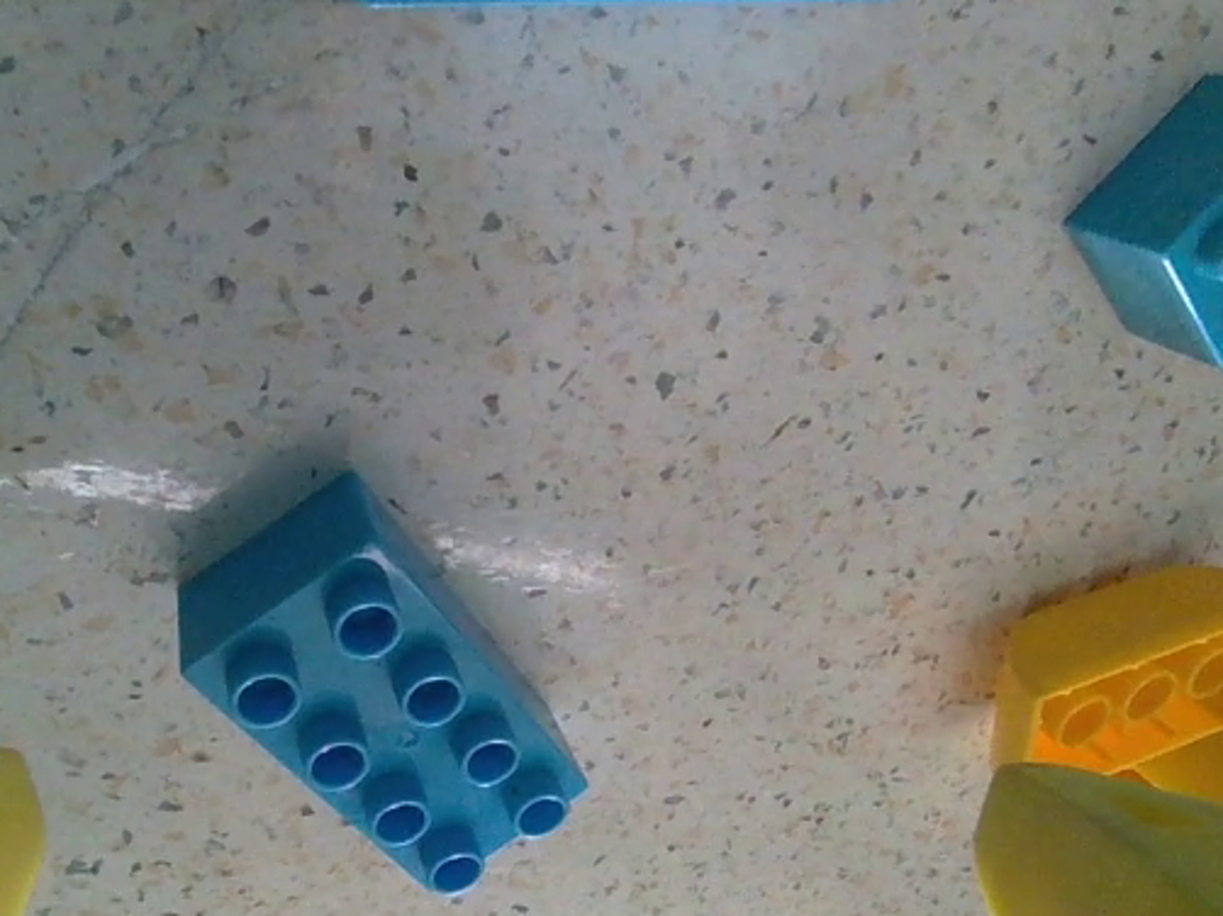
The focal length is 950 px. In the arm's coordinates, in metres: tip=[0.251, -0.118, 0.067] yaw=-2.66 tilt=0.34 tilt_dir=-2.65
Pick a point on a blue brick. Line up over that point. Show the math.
Blue brick: at (383, 683)
Going straight down, the gripper lands at: (407, 590)
Gap right in the image ~ -0.005 m
Gap up in the image ~ -0.016 m
Image right, in the arm's axes = (cos(yaw), sin(yaw)) = (cos(-2.66), sin(-2.66)) = (-0.886, -0.463)
Image up, in the arm's axes = (-sin(yaw), cos(yaw)) = (0.463, -0.886)
Move = gap right * image right + gap up * image up = -0.005 * (-0.886, -0.463) + (-0.016) * (0.463, -0.886) = (-0.003, 0.016) m
Target = tip + move = (0.251, -0.118) + (-0.003, 0.016) = (0.248, -0.102) m
Length of the move = sqrt((-0.003)**2 + 0.016**2) = 0.016 m
Already lined up (within 0.02 m)? 0.016 < 0.02, so yes
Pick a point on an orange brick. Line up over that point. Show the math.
Orange brick: at (1138, 683)
Going straight down, the gripper lands at: (407, 590)
Gap right in the image ~ 0.143 m
Gap up in the image ~ -0.052 m
Image right, in the arm's axes = (cos(yaw), sin(yaw)) = (cos(-2.66), sin(-2.66)) = (-0.886, -0.463)
Image up, in the arm's axes = (-sin(yaw), cos(yaw)) = (0.463, -0.886)
Move = gap right * image right + gap up * image up = 0.143 * (-0.886, -0.463) + (-0.052) * (0.463, -0.886) = (-0.151, -0.020) m
Target = tip + move = (0.251, -0.118) + (-0.151, -0.020) = (0.100, -0.138) m
Length of the move = sqrt((-0.151)**2 + (-0.020)**2) = 0.152 m
Already lined up (within 0.02 m)? 0.152 >= 0.02, so no
